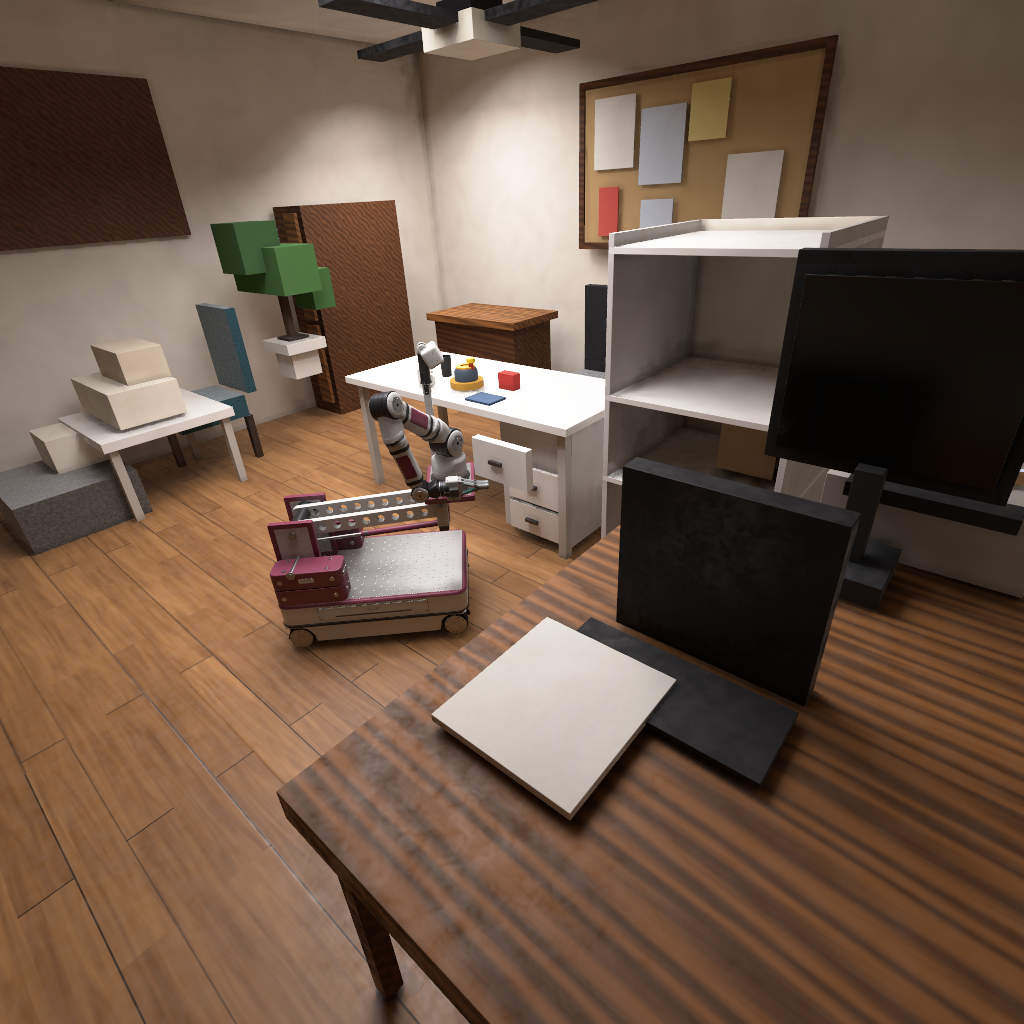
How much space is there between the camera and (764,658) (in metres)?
1.182

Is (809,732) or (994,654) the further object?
(994,654)

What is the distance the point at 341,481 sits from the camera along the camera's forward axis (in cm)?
403.8

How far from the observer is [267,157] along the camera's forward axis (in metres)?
4.638

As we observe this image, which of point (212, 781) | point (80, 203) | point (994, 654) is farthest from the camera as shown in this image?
point (80, 203)

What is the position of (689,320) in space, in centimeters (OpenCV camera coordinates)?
(84.4, -91.1, 275.3)

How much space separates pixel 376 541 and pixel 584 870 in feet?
6.949

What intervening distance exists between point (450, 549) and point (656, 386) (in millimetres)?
1183

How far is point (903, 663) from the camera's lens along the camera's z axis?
4.117 ft

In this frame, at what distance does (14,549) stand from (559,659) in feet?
12.309

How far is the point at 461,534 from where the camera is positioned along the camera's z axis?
285.1cm

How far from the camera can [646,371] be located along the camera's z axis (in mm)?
2571

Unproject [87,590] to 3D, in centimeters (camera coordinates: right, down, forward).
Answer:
(-221.4, 40.9, 301.9)

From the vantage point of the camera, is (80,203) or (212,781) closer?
(212,781)

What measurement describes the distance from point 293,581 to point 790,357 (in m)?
1.944

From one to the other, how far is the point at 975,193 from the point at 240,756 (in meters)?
4.669

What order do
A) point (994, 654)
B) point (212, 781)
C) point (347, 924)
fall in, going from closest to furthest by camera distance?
point (994, 654) < point (347, 924) < point (212, 781)

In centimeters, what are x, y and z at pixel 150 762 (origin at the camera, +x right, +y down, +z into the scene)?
(-128.0, 88.7, 205.0)

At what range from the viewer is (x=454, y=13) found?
2.786m

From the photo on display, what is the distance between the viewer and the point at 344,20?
14.284ft

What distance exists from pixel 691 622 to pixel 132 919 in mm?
1719

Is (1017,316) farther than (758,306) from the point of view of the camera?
No

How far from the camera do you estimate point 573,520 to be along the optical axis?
2.975 metres
